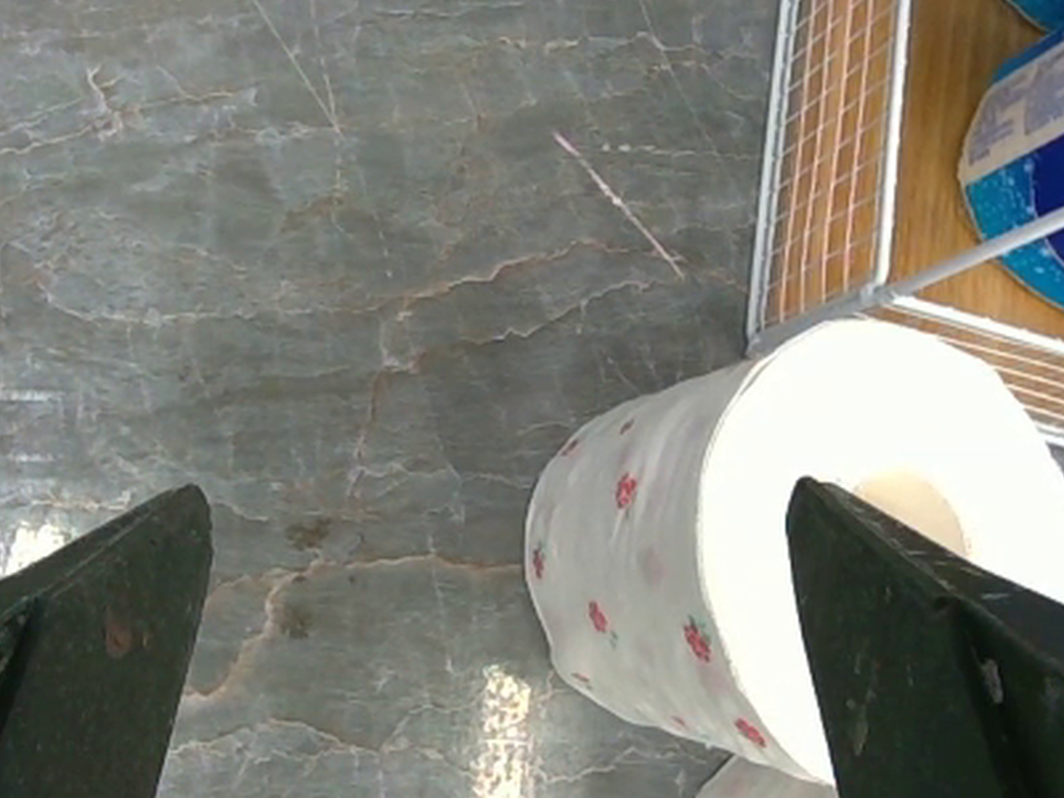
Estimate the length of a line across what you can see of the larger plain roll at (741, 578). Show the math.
Physical size ≈ 14.7 cm
Edge pixels: (582, 689), (1009, 393)
Size in pixels = √((1009 - 582)² + (689 - 393)²) = 520 px
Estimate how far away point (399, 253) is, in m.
0.34
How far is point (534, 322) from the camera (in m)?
0.35
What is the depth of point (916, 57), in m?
0.40
